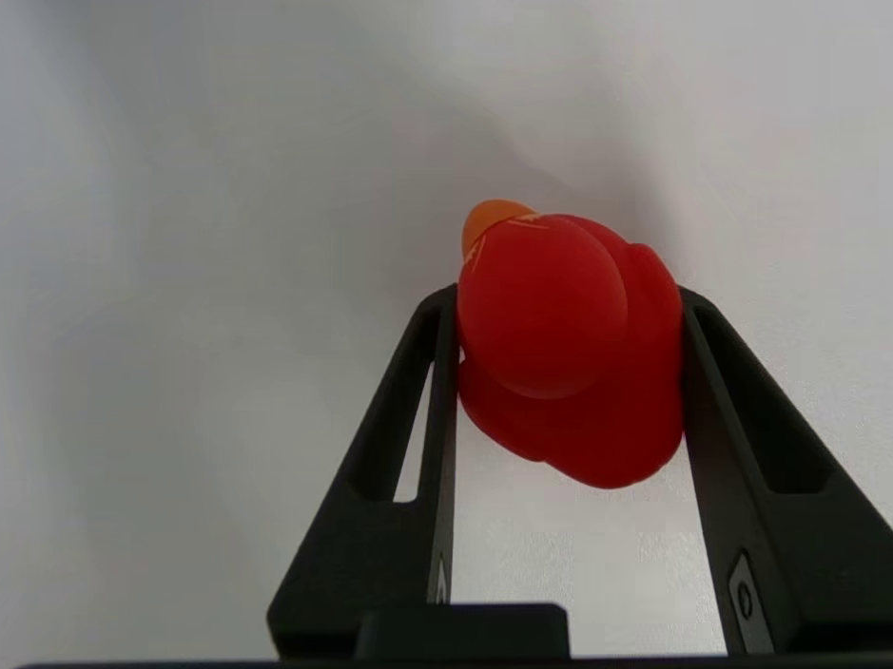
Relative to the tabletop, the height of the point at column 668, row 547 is 0 centimeters.
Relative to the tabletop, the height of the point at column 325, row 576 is 8 centimeters.
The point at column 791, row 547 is 8 centimeters above the tabletop.
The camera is 14 centimeters above the tabletop.
